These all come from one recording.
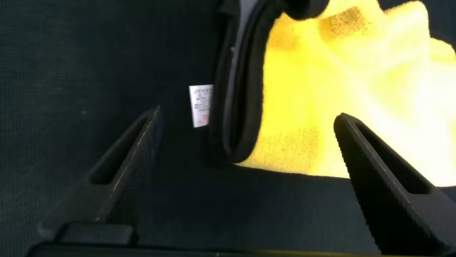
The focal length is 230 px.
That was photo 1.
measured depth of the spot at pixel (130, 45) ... 12.5 cm
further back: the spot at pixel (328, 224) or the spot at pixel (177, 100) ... The spot at pixel (328, 224)
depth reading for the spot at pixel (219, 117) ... 14.0 cm
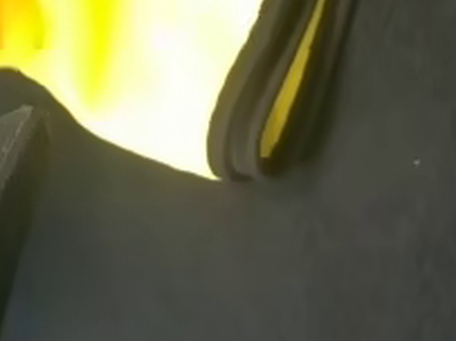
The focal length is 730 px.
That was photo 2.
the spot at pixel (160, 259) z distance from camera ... 31.1 cm
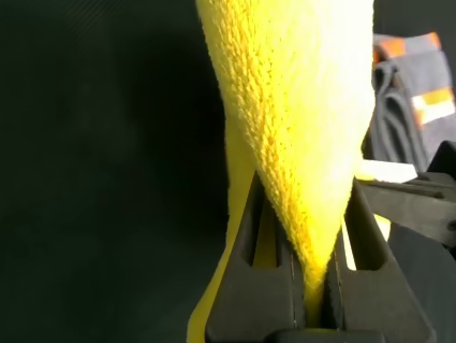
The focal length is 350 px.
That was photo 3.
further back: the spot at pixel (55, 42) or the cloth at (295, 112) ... The spot at pixel (55, 42)
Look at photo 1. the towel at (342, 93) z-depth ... 17.6 cm
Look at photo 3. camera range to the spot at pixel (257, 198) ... 9.9 cm
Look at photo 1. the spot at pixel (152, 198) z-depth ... 13.1 cm
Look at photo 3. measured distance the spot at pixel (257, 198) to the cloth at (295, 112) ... 3.4 cm
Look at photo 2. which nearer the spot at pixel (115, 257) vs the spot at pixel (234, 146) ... The spot at pixel (234, 146)
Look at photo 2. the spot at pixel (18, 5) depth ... 30.8 cm
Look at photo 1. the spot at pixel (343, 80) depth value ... 17.8 cm
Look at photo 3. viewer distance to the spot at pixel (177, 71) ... 20.1 cm
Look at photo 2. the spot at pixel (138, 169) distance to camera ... 32.1 cm
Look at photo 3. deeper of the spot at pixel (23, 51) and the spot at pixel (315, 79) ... The spot at pixel (23, 51)
